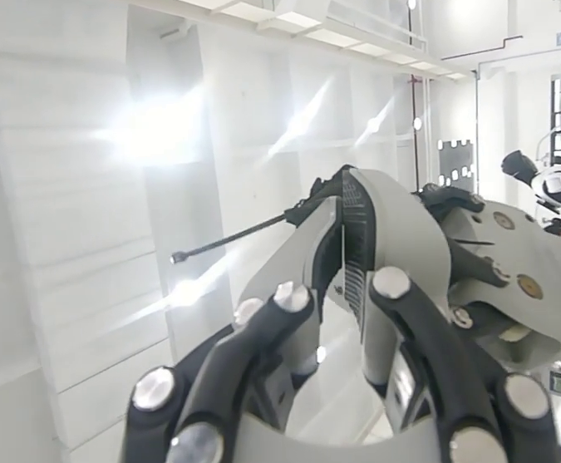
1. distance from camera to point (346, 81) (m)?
6.522m
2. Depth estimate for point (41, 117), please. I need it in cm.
460.3cm
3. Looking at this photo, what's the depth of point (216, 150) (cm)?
570.7cm
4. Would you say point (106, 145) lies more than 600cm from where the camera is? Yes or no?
no
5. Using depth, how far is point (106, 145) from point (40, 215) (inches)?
42.3in
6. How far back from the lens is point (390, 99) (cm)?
707.1cm
